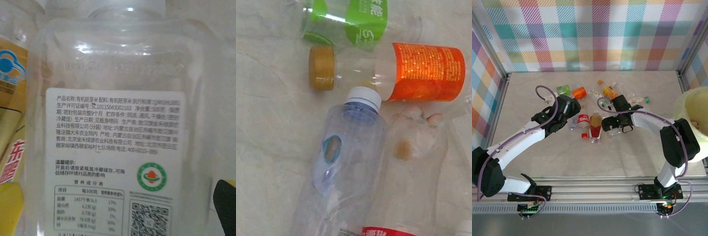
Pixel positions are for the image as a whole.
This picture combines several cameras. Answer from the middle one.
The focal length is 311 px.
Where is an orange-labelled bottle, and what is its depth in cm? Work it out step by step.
Position in the image: (424, 72)
Opposite edges: (388, 43), (388, 100)
Size in pixels = 100 - 43 = 57 px
Real size ≈ 5.3 cm
Depth = focal length · real size / size in pixels = 311 · 5.3 / 57 = 28.9 cm
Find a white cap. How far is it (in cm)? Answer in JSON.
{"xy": [364, 97], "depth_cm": 27.6}
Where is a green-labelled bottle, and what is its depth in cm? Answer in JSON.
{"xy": [345, 12], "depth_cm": 28.3}
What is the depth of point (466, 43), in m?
0.420
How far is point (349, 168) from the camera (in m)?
0.248
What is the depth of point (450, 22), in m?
0.419
